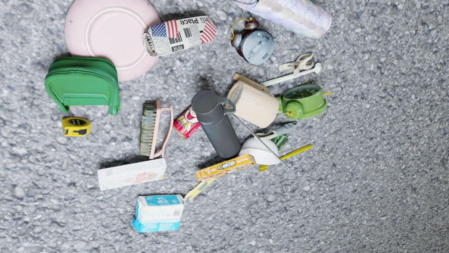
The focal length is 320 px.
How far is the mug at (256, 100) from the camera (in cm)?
78.9
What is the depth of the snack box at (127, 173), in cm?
78.7
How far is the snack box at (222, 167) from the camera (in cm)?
86.6
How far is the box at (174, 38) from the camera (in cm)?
65.8
